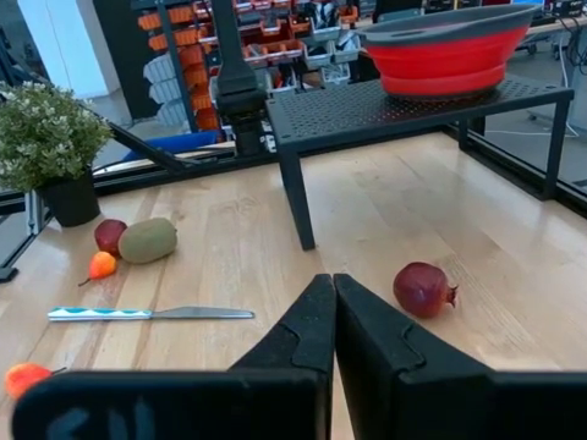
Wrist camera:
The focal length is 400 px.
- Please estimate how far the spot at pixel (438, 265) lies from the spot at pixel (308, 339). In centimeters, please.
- My estimate is 37.8cm.
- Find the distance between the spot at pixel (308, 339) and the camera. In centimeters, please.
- It's roughly 6.7cm from the lens.
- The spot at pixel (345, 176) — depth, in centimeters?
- The spot at pixel (345, 176) sits about 64.9cm away.
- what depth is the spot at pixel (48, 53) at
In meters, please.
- Somewhere near 4.704m.
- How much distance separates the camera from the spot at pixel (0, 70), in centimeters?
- 60.7cm from the camera.
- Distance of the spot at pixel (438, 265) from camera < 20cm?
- no
